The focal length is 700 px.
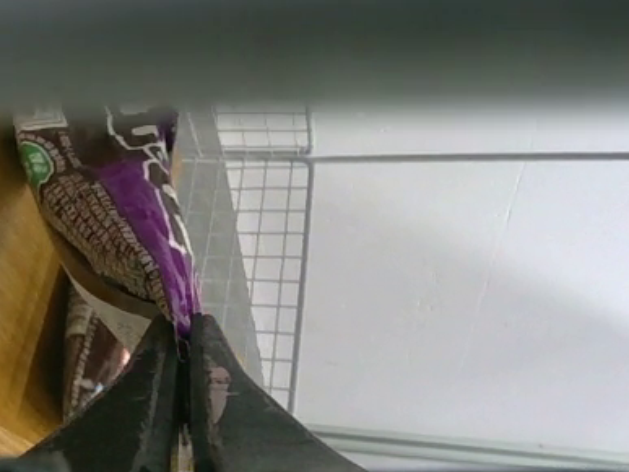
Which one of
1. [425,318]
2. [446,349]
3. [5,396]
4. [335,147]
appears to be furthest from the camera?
[446,349]

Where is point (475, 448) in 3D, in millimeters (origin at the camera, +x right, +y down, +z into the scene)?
(223, 303, 1048)

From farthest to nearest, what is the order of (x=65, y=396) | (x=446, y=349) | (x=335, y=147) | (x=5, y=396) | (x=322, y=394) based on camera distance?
1. (x=322, y=394)
2. (x=446, y=349)
3. (x=335, y=147)
4. (x=65, y=396)
5. (x=5, y=396)

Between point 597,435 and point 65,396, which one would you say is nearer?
point 65,396

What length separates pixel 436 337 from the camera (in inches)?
32.20

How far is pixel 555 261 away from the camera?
0.696 metres

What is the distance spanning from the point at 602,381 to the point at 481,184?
397mm

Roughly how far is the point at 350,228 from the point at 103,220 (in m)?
0.515

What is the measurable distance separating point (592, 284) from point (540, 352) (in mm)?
140

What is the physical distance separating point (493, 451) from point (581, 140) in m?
0.609

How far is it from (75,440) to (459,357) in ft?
2.639

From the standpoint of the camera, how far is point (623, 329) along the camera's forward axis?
0.789 m

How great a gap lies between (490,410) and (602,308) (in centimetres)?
26.8

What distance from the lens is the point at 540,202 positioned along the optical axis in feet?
2.066

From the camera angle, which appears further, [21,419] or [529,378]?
[529,378]

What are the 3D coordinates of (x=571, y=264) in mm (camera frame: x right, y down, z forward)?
(233, 27, 698)

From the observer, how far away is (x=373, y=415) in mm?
1000

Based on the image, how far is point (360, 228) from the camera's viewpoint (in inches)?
26.13

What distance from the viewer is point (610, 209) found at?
0.633 m

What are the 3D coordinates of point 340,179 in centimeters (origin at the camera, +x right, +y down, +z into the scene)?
(1.9, -4.8, 61.1)

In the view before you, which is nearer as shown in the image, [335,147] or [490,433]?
[335,147]

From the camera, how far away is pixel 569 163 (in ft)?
1.935

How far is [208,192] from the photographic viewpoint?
0.497 metres
